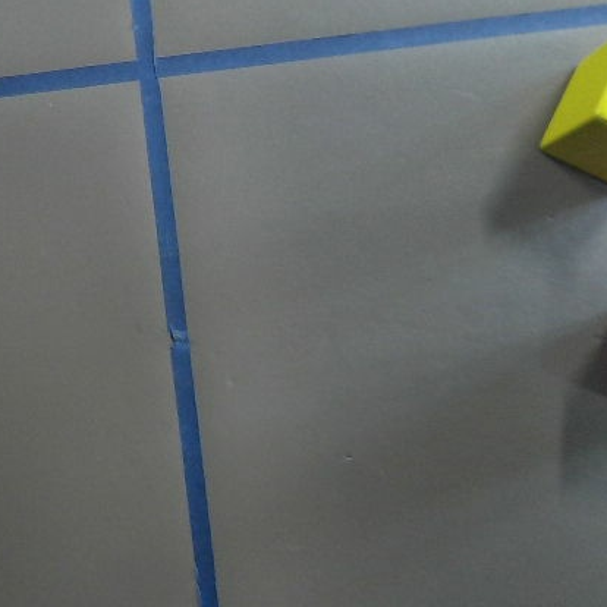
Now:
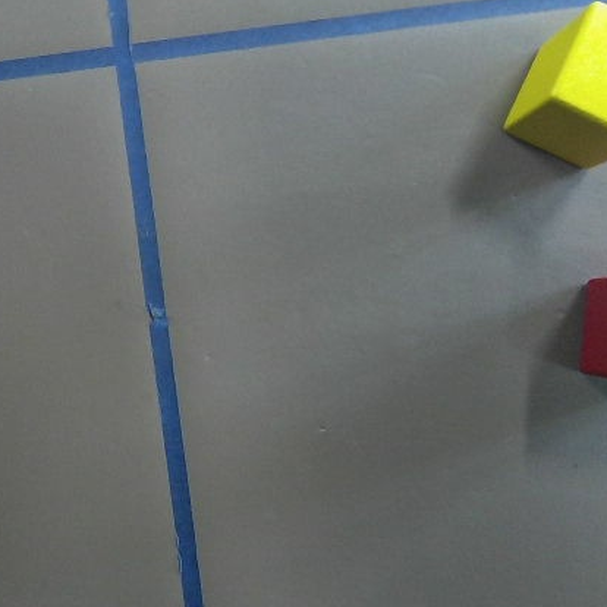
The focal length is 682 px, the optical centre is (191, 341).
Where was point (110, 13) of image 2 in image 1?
[133, 26]
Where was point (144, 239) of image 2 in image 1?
[166, 259]
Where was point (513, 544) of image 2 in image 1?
[547, 578]
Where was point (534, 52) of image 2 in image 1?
[572, 68]
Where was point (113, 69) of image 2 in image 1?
[137, 84]
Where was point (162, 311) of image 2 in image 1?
[183, 334]
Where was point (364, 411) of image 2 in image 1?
[393, 439]
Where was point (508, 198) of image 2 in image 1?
[543, 220]
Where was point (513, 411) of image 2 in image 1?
[548, 440]
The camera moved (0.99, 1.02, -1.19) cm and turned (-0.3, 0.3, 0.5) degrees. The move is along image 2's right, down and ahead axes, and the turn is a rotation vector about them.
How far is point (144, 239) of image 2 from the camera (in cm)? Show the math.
In image 1: (166, 259)
Lens distortion: small
With the camera's turn undone = (166, 259) rotated by (0.3, -0.3, -0.5) degrees = (162, 256)
Disparity in x = 162 - 144 = 18 px
Pixels from centre = 162 - 191 = -29 px
Depth = (focal length * move right - pixels from centre * move ahead) / disparity = (682 * 0.99 - (-29) * (-1.19)) / 18 = (675.18 - 34.51) / 18 = 640.67 / 18 = 35.6 cm
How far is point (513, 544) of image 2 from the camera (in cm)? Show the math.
In image 1: (547, 578)
Lens distortion: small
With the camera's turn undone = (547, 578) rotated by (0.3, -0.3, -0.5) degrees = (544, 570)
Disparity in x = 544 - 513 = 31 px
Pixels from centre = 544 - 191 = 353 px
Depth = (focal length * move right - pixels from centre * move ahead) / disparity = (682 * 0.99 - 353 * (-1.19)) / 31 = (675.18 - (-420.07)) / 31 = 1095.25 / 31 = 35.3 cm
